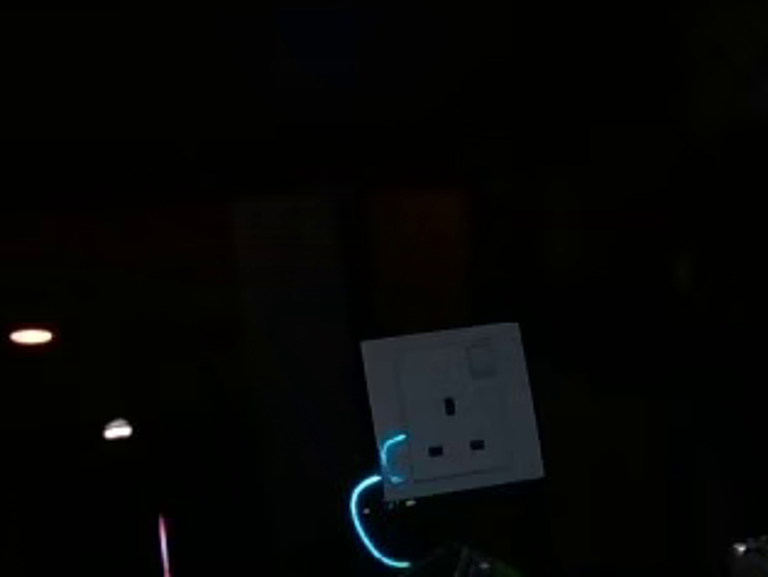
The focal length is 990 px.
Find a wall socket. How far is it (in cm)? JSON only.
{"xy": [448, 389], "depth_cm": 51.6}
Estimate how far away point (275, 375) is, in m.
0.510
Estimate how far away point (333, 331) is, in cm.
51.7
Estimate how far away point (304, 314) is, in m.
0.516
